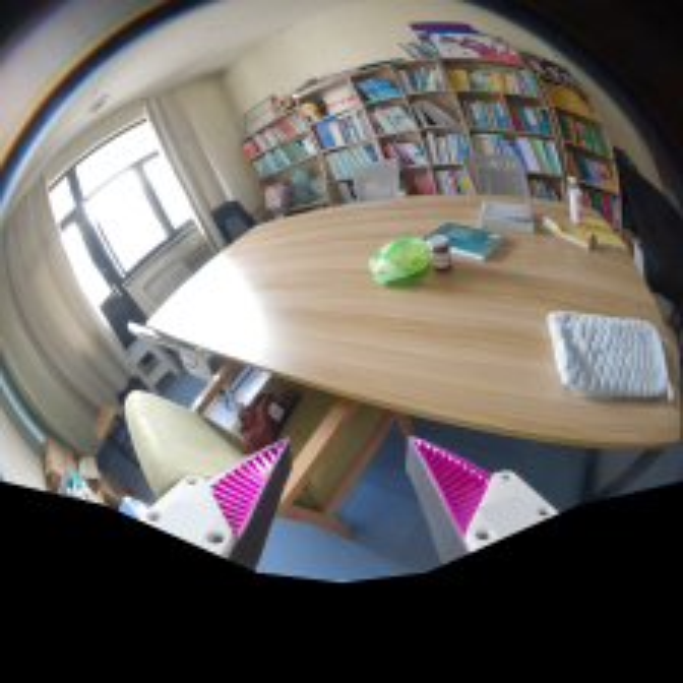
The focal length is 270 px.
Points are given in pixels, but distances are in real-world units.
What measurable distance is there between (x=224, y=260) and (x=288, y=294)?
99.8cm

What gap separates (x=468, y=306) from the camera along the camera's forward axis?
539mm

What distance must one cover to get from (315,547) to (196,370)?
1.058 m

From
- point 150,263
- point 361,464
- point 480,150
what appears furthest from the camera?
point 150,263

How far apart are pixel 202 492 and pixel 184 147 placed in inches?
127.84

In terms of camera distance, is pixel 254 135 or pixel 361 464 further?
pixel 254 135

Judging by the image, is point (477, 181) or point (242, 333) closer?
point (242, 333)

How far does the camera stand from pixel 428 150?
5.430 ft

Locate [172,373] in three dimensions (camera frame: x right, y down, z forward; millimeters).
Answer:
(-1638, 314, 2185)

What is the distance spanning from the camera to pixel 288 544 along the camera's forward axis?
2.866 feet

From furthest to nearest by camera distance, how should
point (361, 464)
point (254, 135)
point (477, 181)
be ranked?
1. point (254, 135)
2. point (477, 181)
3. point (361, 464)

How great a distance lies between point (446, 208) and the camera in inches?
39.20

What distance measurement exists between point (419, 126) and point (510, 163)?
0.847 m

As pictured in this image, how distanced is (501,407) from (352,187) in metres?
2.480

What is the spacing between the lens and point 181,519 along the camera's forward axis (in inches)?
2.48

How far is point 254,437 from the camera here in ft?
2.407

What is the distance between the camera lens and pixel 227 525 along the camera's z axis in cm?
6.7

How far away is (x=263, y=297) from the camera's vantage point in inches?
35.80

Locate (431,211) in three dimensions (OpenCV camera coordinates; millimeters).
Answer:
(387, -559, 1015)

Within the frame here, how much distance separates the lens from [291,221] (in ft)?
5.493

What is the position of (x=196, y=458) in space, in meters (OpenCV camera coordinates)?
(-0.302, 0.245, 0.453)

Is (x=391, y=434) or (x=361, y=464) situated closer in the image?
(x=361, y=464)

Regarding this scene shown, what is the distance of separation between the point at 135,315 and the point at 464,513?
9.014 feet
